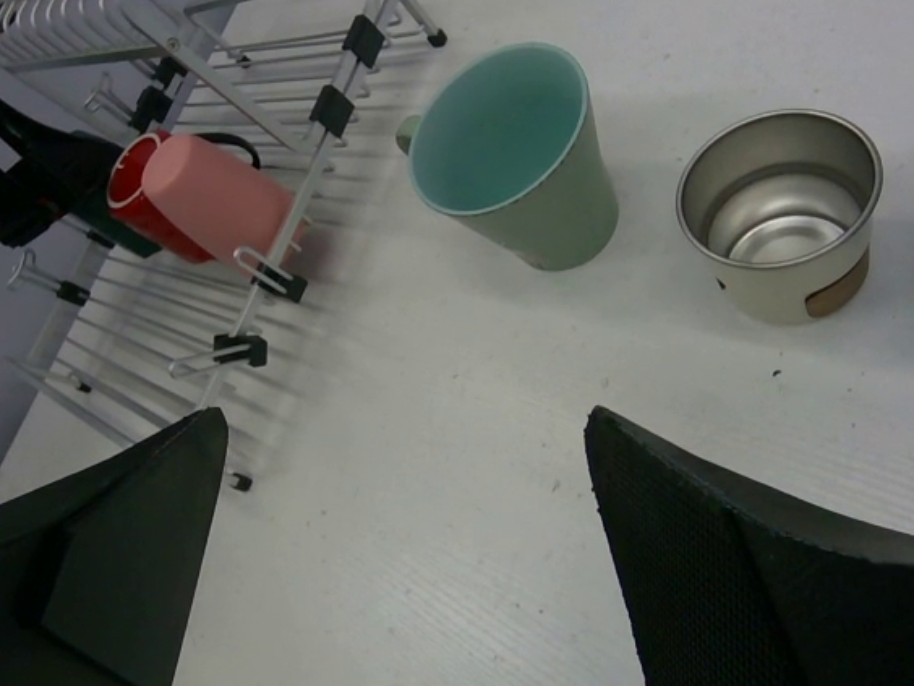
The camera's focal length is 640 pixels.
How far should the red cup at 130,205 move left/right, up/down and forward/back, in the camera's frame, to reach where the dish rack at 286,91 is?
right: 8.7 cm, up: 15.6 cm and forward: 18.1 cm
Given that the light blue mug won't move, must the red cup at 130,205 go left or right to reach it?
right
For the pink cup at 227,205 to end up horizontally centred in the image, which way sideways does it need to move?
right
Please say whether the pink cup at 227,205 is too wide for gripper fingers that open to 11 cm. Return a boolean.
false
